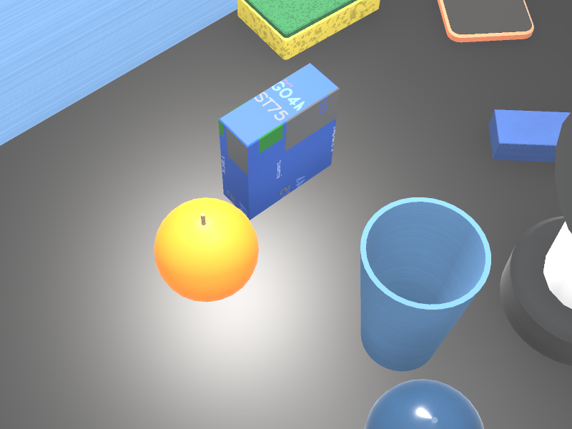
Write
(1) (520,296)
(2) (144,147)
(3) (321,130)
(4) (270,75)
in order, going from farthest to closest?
(4) (270,75) > (2) (144,147) > (3) (321,130) > (1) (520,296)

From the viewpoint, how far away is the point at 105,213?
577mm

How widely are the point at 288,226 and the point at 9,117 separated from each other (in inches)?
17.86

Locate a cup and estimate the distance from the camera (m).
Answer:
(417,270), 0.509 m

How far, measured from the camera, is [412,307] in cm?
42.6

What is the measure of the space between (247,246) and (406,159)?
0.530ft

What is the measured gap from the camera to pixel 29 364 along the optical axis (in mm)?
515

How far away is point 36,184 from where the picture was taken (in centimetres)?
58.9

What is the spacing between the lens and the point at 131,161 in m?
0.602

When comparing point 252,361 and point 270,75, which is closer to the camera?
point 252,361

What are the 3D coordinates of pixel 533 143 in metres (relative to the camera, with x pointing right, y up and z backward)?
(0.177, 0.051, -0.594)

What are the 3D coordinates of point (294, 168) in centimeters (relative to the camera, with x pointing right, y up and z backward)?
(0.6, 3.2, -56.9)

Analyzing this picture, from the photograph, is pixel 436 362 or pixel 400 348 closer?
pixel 400 348

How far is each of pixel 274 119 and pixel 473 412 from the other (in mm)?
211

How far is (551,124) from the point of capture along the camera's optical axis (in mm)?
604

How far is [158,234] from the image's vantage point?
51.5 centimetres

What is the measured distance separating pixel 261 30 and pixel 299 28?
1.51 inches

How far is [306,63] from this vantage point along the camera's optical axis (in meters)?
0.660
